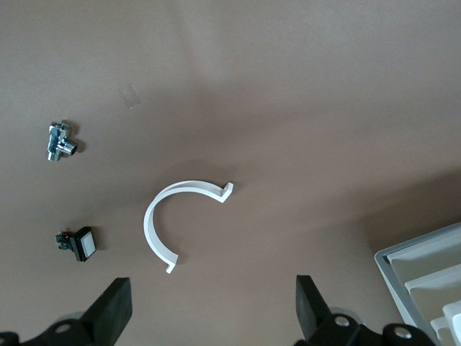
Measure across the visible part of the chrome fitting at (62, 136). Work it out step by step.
Physical size: about 5.1 cm
Edge pixels: (62, 122), (62, 155)
Size in pixels = 155 - 122 = 33 px
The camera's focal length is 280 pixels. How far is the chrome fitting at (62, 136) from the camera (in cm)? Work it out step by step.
Depth = focal length * physical size / size in pixels = 280 * 5.1 / 33 = 43.3 cm
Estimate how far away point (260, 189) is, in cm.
43.6
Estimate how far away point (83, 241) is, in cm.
46.1
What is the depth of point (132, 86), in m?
0.38
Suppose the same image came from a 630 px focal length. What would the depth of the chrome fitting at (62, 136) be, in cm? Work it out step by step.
Depth = focal length * physical size / size in pixels = 630 * 5.1 / 33 = 97.4 cm
